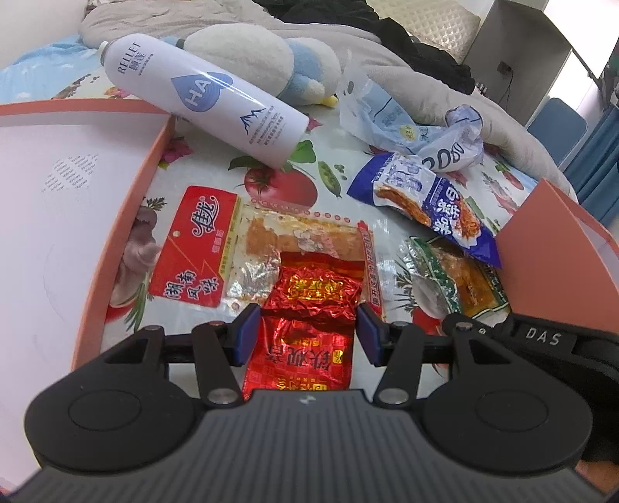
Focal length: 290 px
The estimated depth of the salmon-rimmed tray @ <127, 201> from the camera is 6.2 inches.
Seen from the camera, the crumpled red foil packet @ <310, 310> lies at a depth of 6.0 inches.
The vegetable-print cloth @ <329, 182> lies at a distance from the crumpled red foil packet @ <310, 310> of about 6.5 inches.
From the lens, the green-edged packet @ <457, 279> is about 9.6 inches away.
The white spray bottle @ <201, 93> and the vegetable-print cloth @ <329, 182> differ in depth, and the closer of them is the white spray bottle.
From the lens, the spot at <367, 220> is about 10.4 inches away.
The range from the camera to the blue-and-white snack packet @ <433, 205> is 11.1 inches.
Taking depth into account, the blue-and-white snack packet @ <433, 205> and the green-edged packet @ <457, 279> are 3.3 inches apart.
